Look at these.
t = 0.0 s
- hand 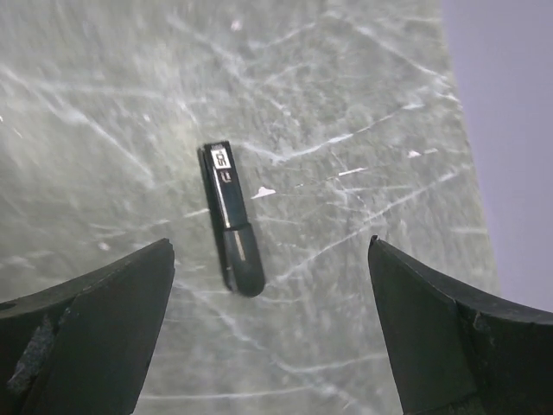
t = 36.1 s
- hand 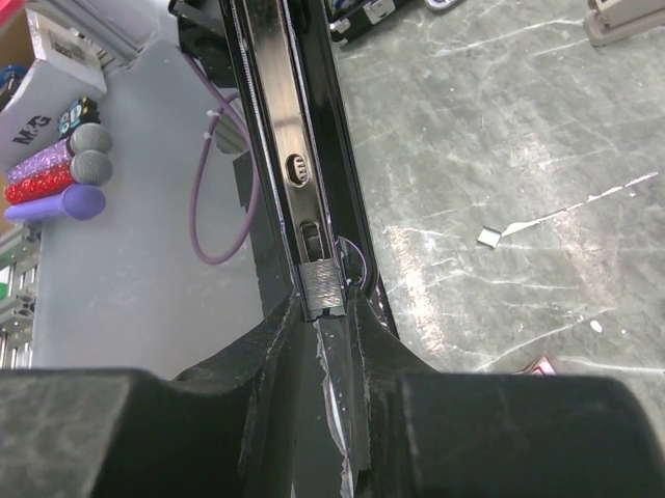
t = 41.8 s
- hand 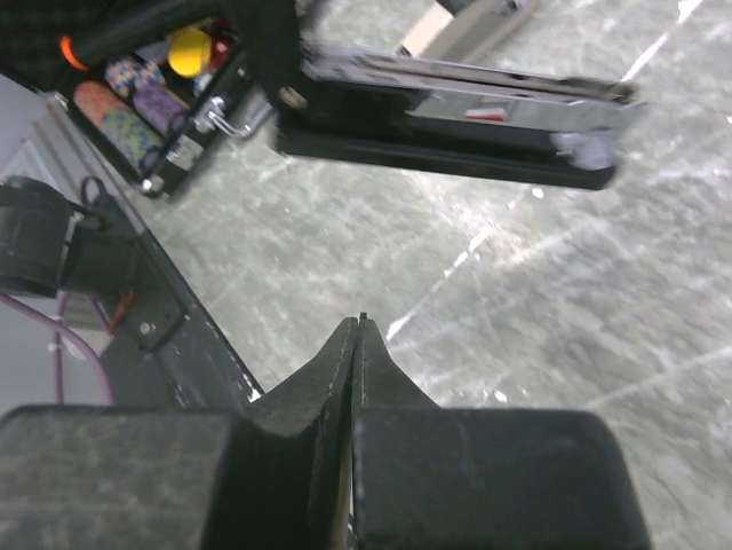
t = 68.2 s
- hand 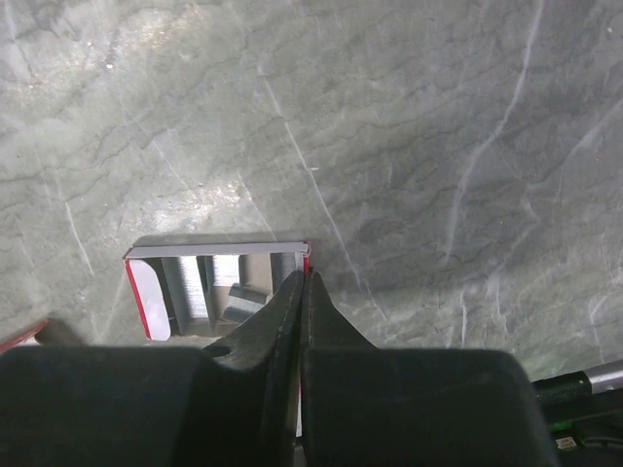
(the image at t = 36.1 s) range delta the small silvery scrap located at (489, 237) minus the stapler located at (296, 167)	19.3 centimeters
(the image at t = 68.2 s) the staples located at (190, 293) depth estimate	15.1 centimeters
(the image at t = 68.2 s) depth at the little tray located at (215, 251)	14.2 centimeters
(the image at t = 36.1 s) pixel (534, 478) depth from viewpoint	2.8 centimeters
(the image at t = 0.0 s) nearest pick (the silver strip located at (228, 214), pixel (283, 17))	the silver strip located at (228, 214)
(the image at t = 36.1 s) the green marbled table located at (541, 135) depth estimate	32.5 centimeters
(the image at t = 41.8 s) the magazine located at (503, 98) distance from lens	14.5 centimeters
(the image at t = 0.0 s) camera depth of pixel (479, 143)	43.2 centimeters
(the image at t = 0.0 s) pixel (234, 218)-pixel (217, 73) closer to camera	pixel (234, 218)
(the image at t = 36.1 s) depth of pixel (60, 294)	56.1 centimeters
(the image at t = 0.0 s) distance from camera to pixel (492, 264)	45.4 centimeters
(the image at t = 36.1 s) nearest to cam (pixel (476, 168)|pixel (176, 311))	pixel (476, 168)
